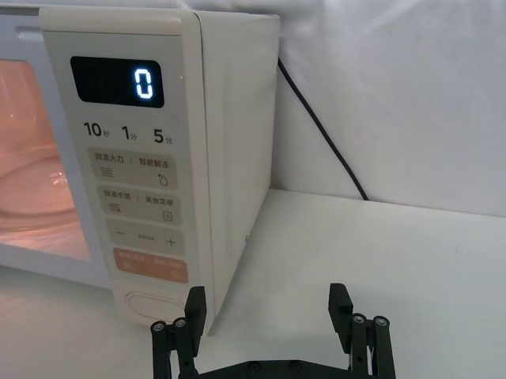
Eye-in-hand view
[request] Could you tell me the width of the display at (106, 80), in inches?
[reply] 0.9 inches
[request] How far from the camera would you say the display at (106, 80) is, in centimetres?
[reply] 16.6 centimetres
